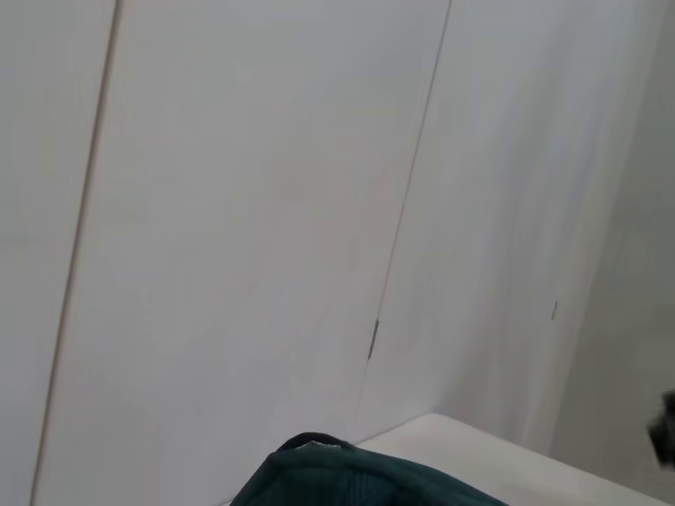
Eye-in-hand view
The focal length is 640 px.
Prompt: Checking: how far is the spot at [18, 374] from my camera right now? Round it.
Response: Roughly 34cm.

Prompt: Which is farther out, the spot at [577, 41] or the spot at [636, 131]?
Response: That would be the spot at [636, 131].

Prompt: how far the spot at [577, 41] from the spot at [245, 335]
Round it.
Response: Straight line: 76cm.

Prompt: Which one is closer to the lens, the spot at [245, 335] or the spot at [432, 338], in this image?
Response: the spot at [245, 335]

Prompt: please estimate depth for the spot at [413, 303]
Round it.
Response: I'd say 72cm.

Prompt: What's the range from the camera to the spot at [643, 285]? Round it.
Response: Close to 150cm.

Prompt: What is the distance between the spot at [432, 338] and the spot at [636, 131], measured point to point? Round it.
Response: The distance is about 99cm.

